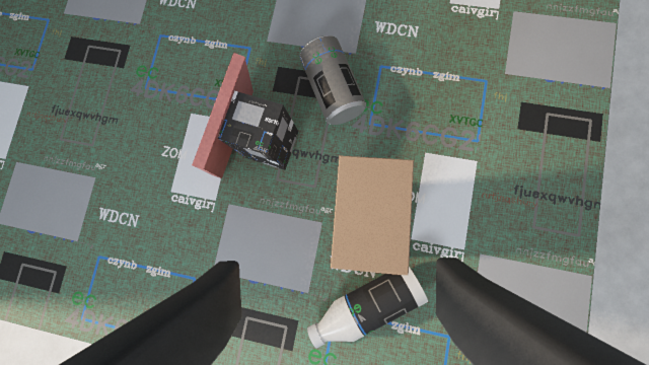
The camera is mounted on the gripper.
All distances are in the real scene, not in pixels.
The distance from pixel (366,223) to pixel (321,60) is 30 centimeters.
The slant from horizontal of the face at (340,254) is 0 deg.
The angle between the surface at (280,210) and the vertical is 90 deg.
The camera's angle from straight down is 10 deg.
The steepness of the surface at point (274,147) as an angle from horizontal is 90 deg.
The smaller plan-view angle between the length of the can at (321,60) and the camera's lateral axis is 68 deg.
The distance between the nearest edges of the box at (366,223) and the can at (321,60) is 10 centimeters.
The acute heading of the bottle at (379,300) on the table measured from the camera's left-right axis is 28 deg.
